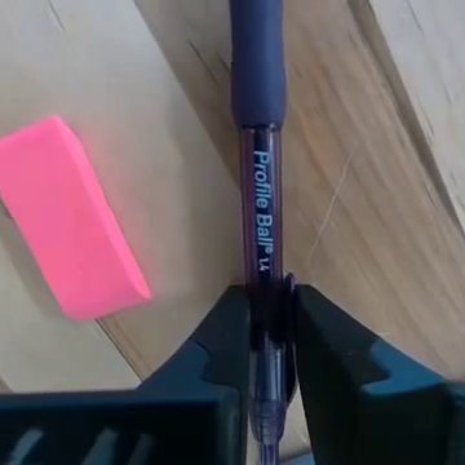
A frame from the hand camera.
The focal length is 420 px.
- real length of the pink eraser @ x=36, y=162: 43 millimetres
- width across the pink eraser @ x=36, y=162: 19 millimetres
